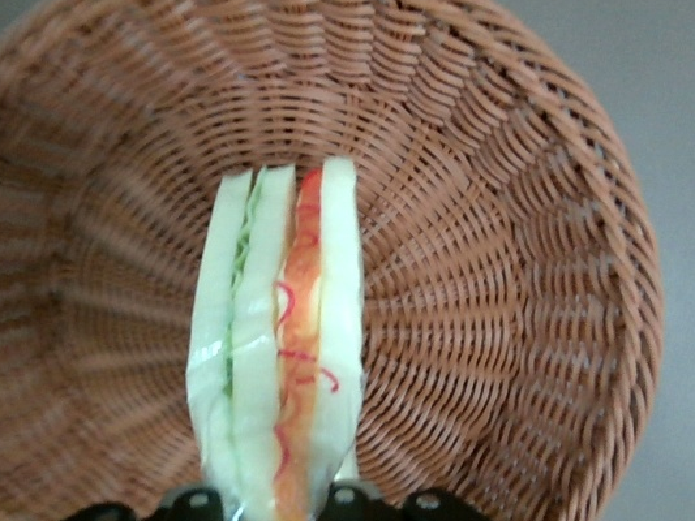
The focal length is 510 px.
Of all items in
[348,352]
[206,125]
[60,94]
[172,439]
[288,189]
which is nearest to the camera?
[348,352]

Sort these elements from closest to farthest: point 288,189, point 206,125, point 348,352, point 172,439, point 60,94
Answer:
point 348,352, point 288,189, point 60,94, point 206,125, point 172,439

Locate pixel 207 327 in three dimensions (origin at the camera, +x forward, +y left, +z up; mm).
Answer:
(143, 40, -19)

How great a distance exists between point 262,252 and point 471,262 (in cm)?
10.7

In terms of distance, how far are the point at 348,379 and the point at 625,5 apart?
209 millimetres

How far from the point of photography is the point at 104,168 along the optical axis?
0.225 metres

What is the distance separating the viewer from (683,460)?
25.7cm

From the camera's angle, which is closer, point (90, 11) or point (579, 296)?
point (90, 11)

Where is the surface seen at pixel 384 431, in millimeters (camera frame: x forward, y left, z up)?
(239, -18, -83)

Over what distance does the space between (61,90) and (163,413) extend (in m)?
0.147

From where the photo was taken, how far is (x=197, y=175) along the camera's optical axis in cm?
22.5

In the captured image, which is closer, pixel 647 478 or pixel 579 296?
pixel 579 296

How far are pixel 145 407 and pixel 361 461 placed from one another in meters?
0.108

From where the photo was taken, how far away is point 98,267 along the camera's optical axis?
232mm

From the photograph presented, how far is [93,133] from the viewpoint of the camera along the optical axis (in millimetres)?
213

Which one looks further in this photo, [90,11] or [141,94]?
[141,94]

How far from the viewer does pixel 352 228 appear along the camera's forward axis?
6.27 inches

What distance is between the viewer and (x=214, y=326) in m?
0.143

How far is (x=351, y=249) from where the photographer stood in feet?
0.507

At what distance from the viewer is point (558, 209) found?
19.8cm

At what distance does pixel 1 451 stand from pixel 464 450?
0.210 metres

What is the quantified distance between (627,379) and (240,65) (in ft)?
0.643

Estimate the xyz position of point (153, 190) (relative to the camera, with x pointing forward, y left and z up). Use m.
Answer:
(0.226, 0.086, 0.031)
